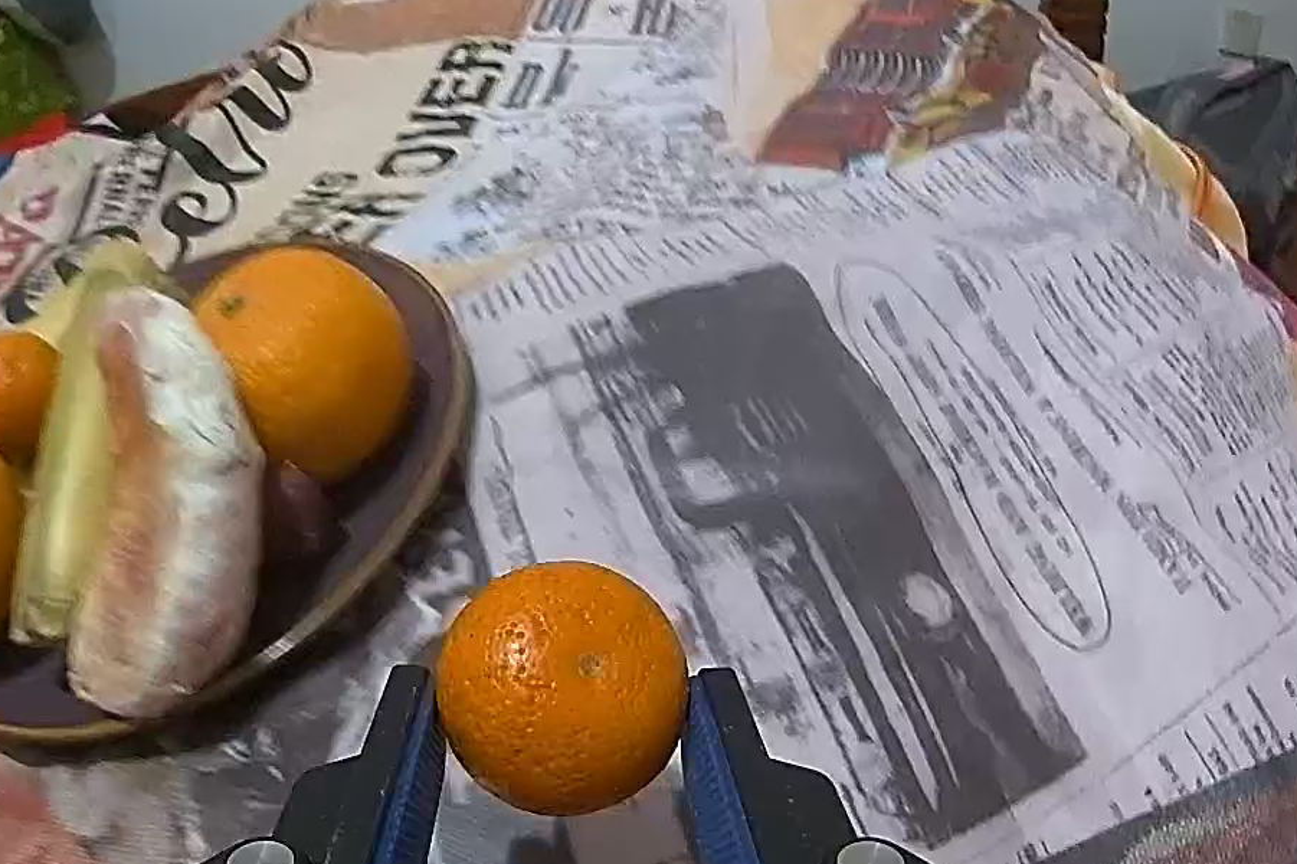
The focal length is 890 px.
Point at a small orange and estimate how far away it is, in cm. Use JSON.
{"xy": [560, 686], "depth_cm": 10.5}
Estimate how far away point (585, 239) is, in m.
0.301
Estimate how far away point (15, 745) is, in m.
0.194
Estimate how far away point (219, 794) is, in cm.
17.4
